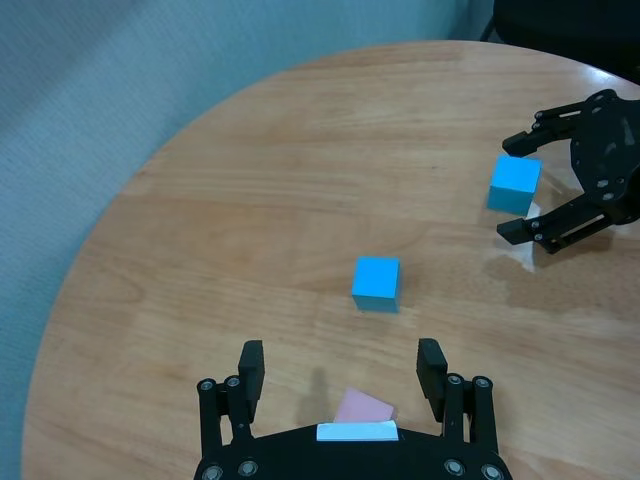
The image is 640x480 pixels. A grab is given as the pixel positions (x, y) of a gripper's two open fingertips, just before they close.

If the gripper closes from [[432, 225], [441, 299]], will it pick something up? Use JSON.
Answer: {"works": false, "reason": "misses"}

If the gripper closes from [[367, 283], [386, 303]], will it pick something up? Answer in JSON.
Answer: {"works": false, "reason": "too_narrow"}

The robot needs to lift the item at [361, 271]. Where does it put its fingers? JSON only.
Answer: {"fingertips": [[345, 287], [415, 292]]}

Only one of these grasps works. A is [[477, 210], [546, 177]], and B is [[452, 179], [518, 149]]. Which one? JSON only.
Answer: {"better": "A", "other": "misses"}

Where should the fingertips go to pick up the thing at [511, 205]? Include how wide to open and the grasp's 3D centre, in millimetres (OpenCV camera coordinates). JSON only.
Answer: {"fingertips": [[476, 186], [549, 198]], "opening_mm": 53, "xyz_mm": [153, -40, 304]}

